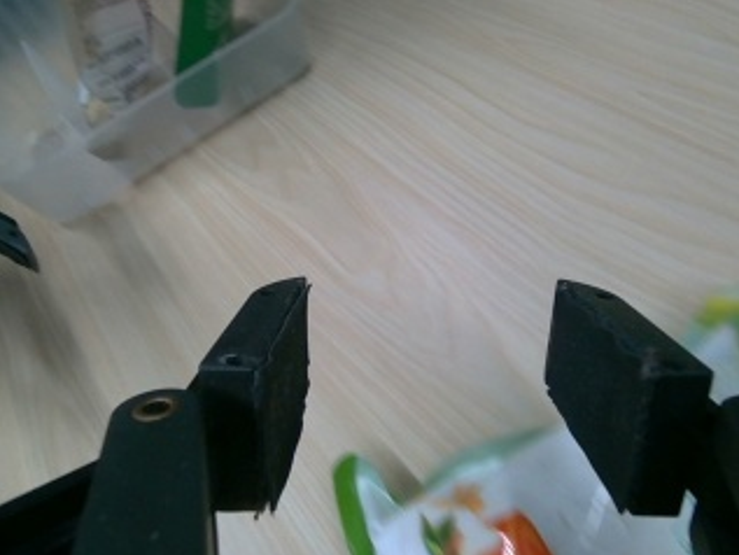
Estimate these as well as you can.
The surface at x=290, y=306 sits 8.8cm from the camera.
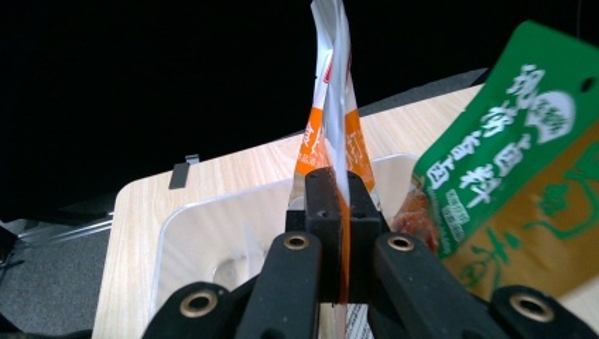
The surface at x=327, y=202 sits 8.6cm from the camera.
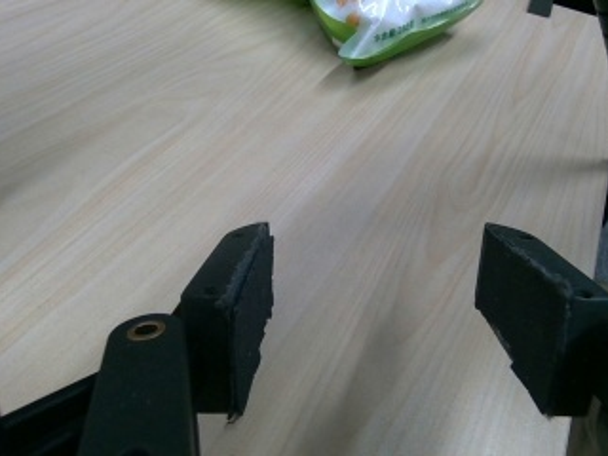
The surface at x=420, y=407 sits 14.6cm from the camera.
